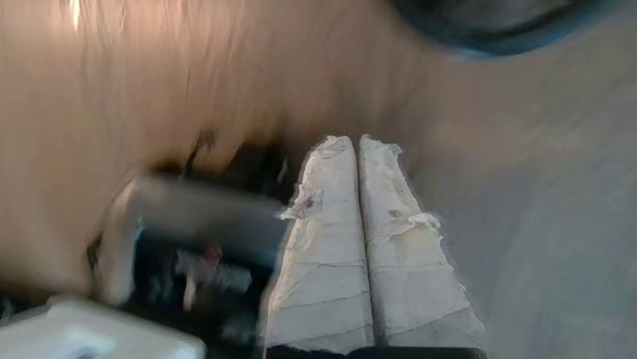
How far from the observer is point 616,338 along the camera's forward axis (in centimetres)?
68.4

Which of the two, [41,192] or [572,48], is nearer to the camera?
[572,48]

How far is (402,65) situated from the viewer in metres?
0.664

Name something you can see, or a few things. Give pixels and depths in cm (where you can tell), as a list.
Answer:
- steel bin (483, 2)
- wood floor (101, 72): 86.6 cm

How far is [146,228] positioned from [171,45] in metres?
0.365

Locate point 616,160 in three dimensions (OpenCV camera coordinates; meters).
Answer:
(0.451, -0.029, 0.616)

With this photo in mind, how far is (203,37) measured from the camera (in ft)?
2.497

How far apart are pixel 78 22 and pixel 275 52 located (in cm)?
44.2

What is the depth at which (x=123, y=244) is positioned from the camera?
65.9cm

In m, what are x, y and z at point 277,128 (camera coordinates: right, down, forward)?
(-0.078, -0.097, 0.782)

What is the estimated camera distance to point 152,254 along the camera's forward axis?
65.4cm

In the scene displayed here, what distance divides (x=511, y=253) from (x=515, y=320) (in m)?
0.128

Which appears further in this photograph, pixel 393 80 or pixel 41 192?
pixel 41 192

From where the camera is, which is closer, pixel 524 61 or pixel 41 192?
pixel 524 61

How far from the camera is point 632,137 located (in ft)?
1.959

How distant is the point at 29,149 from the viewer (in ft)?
3.343

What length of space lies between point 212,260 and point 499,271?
0.496 metres

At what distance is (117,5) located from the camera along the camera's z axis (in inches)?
31.26
